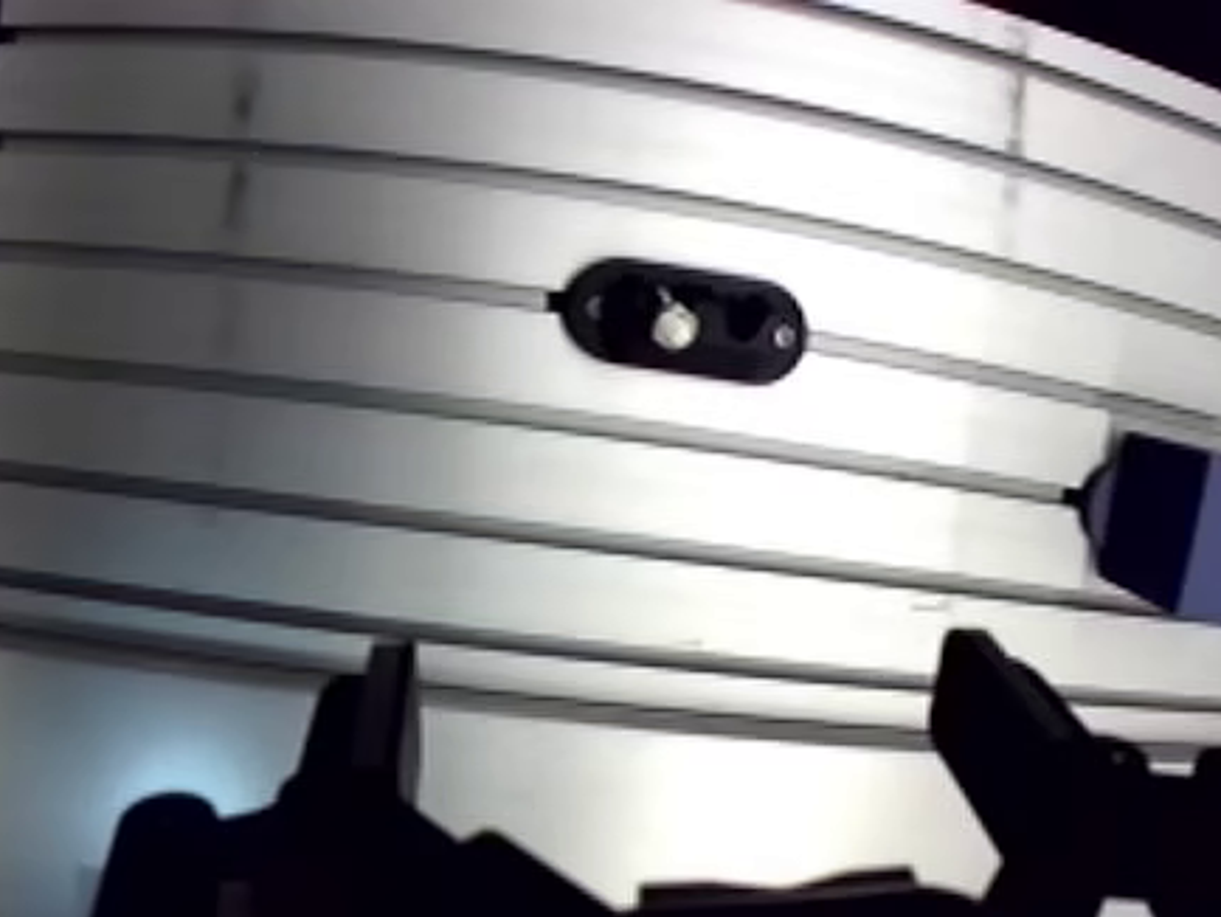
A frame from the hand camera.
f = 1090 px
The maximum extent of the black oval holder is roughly 110 mm.
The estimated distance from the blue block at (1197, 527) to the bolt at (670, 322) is 257 mm.
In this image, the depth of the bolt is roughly 397 mm.
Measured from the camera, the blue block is 404 mm away.
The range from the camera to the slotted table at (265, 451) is 459 mm.
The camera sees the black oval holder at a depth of 439 mm.
